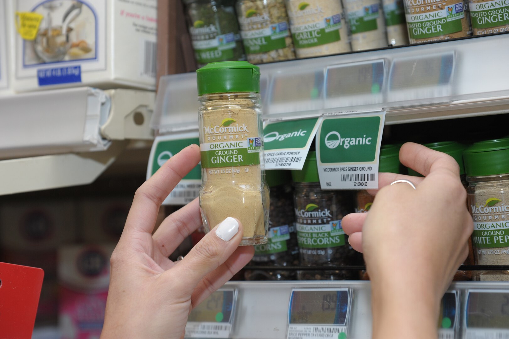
The distance from the camera to the whole black peppercorns jar located at <321, 226> is 51.8 cm.
Of the green plastic cap located at <228, 78> and the spot at <21, 77>, nearest the camera position is the green plastic cap located at <228, 78>.
The spot at <310, 111> has a depth from the camera of 51.1 cm.
The distance between the camera and the spot at <447, 53> comes out to 47.6 cm.
The range from the camera to the spot at <65, 88> is 59.1 cm.
